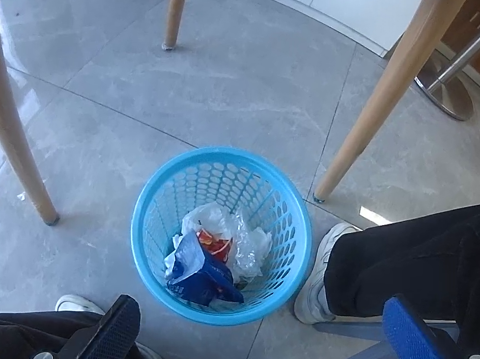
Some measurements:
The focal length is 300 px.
The physical width of the blue basket located at (x=233, y=178) comes out to 26.9 centimeters.
Of the blue basket located at (x=233, y=178) and the blue snack bag located at (x=197, y=277), the one in front from the camera's view is the blue snack bag.
The scene depth at the white shoe located at (x=69, y=302) is 50.8 centimeters.
